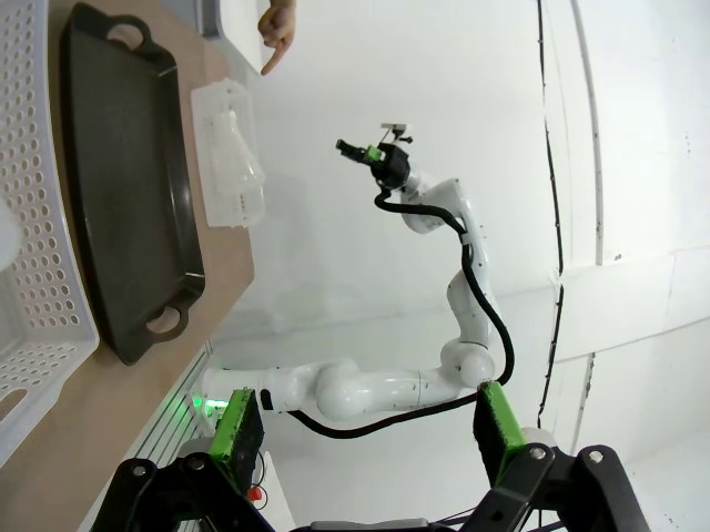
Q1. Work out how far the dark brown tray at (x=129, y=178) is from the camera's viewpoint.
A1. About 0.44m.

Q2. Which lies at the greater depth: the spot at pixel (x=295, y=100) or the spot at pixel (x=449, y=436)?
A2. The spot at pixel (x=449, y=436).

Q3. So how far away from us is the spot at pixel (x=525, y=270) in this picture?
A3. About 1.65m.

Q4. Can you tell how far the spot at pixel (x=353, y=508) is from the camera?
A4. About 2.00m.

Q5. I want to know how far the spot at pixel (x=330, y=197) is from the camera.
A5. About 1.58m.

Q6. Estimate depth: the spot at pixel (x=301, y=466).
A6. About 1.90m.

